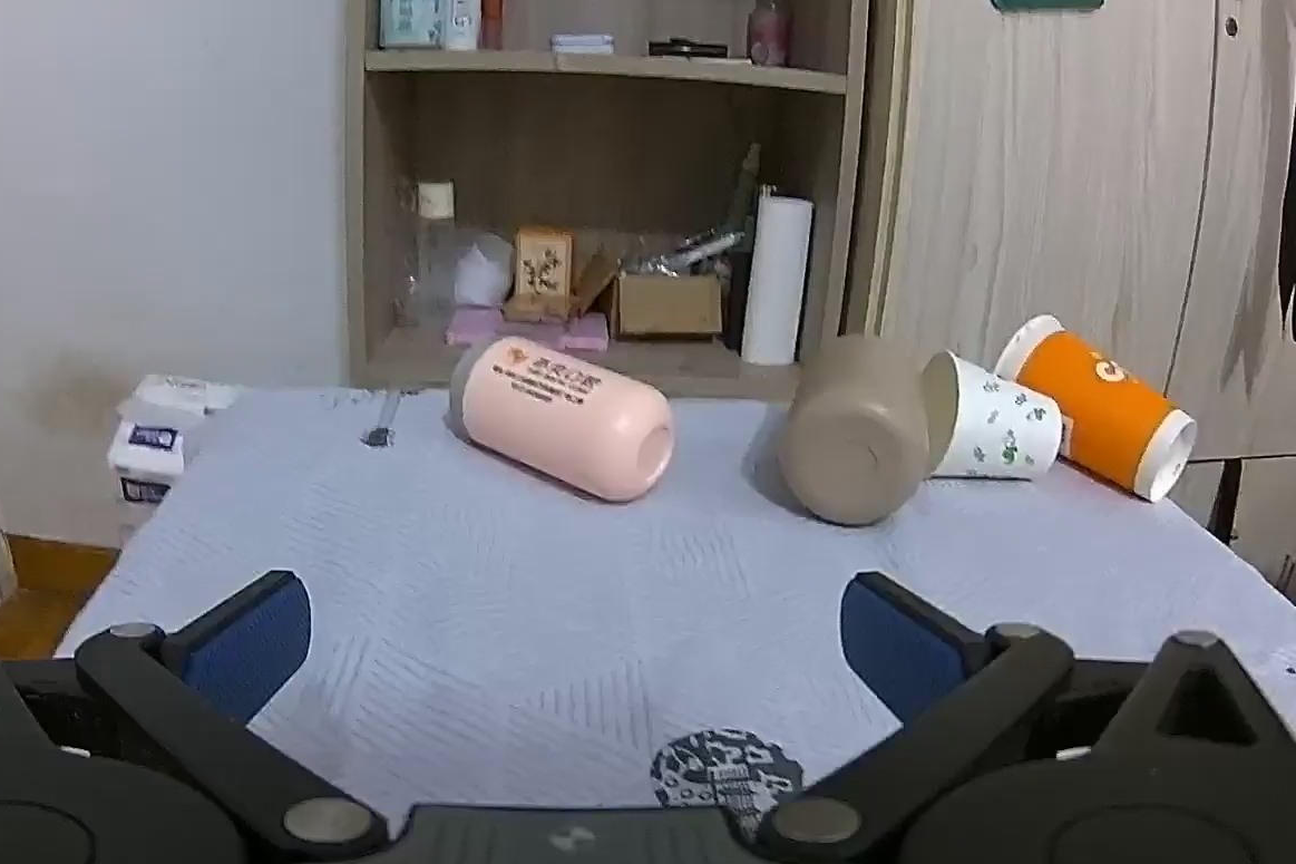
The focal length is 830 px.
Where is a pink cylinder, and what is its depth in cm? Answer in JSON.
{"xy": [590, 428], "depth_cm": 39.7}
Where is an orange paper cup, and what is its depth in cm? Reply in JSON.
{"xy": [1122, 428], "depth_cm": 43.1}
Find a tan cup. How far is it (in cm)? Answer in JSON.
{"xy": [856, 428], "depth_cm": 37.7}
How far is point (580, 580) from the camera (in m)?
0.35
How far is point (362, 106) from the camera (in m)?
0.74
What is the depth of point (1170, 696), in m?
0.07
